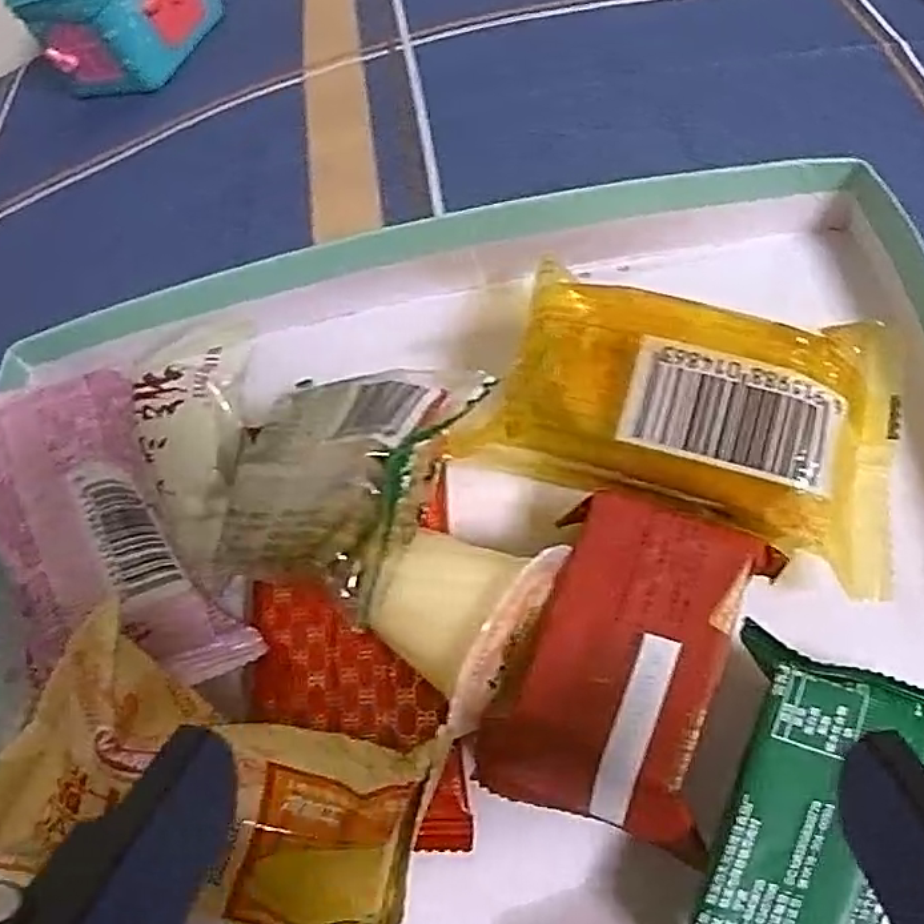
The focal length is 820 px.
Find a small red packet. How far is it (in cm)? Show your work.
Location: (599, 728)
Edge pixels: (585, 814), (692, 515)
Apparent size = sqrt((692 - 585)^2 + (814 - 515)^2) = 318 px
Actual size: about 7.2 cm
Depth = focal length * actual size / apparent size = 820 * 7.2 / 318 = 18.6 cm
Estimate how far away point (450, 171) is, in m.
0.276
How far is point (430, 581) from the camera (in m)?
0.177
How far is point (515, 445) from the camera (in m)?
0.205
